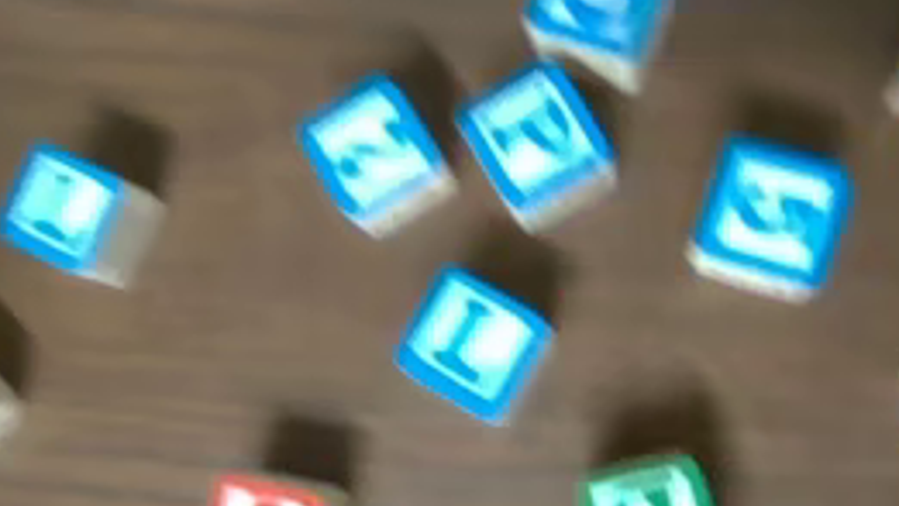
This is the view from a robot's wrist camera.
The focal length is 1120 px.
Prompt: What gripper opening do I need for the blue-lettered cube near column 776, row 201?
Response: ~3.2 centimeters.

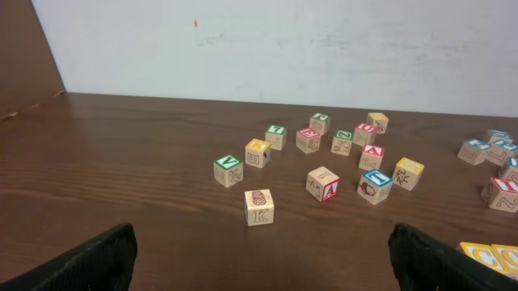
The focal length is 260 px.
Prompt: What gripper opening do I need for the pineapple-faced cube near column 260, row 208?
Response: ~3.3 centimeters.

